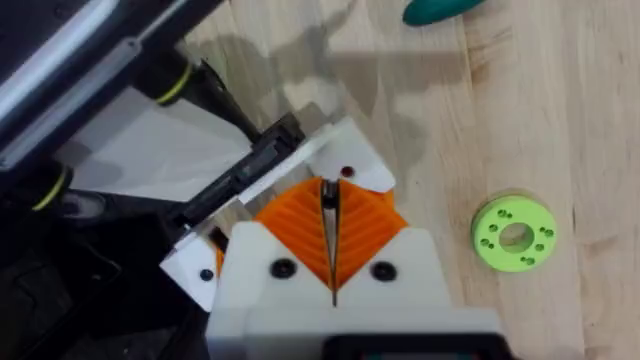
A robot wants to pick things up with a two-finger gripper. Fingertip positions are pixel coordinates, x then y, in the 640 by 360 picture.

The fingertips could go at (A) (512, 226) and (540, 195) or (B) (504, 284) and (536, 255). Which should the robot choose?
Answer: A

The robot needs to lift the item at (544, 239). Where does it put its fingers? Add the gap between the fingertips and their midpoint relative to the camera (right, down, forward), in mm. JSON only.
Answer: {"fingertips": [[472, 260], [508, 232]], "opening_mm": 52, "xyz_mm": [194, 85, 428]}

